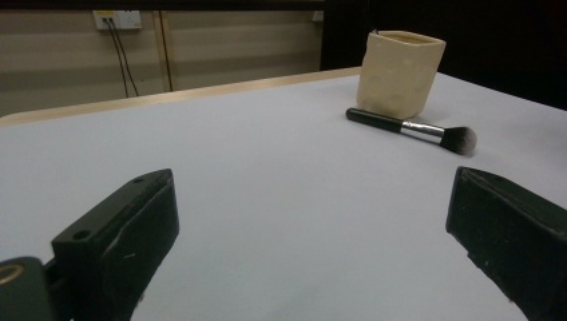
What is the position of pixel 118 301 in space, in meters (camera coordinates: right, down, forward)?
(-0.037, 0.031, 0.064)

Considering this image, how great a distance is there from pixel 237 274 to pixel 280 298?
3.3 centimetres

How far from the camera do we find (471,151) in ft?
1.178

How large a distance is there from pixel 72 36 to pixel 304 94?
3.801ft

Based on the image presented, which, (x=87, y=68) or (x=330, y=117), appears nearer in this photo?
(x=330, y=117)

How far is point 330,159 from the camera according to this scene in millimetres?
323

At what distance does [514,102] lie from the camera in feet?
1.727

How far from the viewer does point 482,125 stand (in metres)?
0.431

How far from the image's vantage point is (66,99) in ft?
4.047

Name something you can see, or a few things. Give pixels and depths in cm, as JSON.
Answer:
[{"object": "cream square cup", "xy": [400, 74], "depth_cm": 37.3}, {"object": "black makeup brush", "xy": [412, 126], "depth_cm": 37.5}]

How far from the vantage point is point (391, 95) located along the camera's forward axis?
0.390 m

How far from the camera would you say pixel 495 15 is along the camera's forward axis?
791mm

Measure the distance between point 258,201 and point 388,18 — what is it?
1.108 m

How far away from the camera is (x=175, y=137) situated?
0.341m

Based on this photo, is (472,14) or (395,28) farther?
(395,28)

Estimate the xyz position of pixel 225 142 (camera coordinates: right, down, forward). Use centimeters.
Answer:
(-6.8, -2.2, 33.9)

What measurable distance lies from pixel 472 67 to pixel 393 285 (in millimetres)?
909

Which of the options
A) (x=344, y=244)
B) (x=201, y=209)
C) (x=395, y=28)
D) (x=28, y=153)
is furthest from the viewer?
(x=395, y=28)
